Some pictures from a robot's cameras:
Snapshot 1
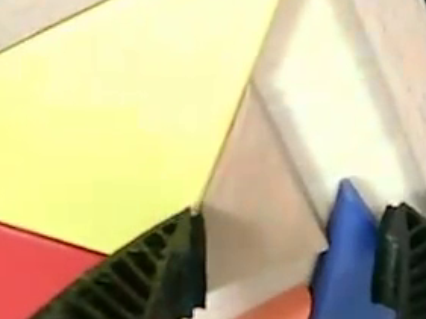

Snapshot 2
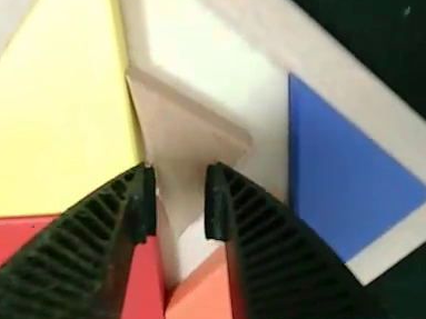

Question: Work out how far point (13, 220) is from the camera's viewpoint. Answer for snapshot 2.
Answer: 0.142 metres.

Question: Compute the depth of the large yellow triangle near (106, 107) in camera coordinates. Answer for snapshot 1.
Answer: Looks like 0.125 metres.

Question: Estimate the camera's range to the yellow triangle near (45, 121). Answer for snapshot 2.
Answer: Roughly 0.126 metres from the viewpoint.

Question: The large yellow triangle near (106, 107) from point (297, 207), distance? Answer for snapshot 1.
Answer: About 0.041 metres.

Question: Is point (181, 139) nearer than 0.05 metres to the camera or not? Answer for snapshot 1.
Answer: No.

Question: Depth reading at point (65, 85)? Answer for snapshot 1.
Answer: That's 0.123 metres.

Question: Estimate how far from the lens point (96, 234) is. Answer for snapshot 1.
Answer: Somewhere near 0.137 metres.

